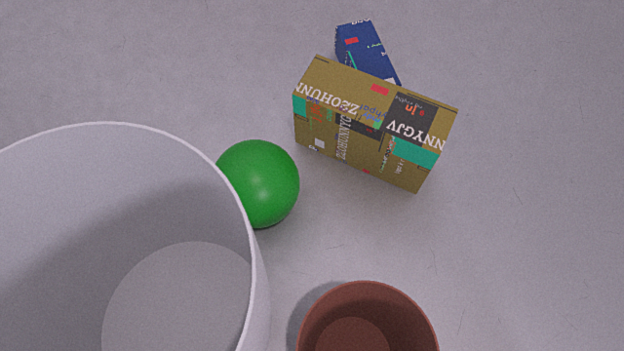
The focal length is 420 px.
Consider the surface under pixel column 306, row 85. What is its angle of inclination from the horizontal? 0 deg
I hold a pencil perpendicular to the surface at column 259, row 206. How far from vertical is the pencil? 53 deg
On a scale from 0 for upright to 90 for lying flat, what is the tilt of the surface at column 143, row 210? 4 deg
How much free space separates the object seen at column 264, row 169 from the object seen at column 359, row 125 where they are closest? 23 mm
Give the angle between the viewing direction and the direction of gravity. 24 deg
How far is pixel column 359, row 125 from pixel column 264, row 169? 62 mm
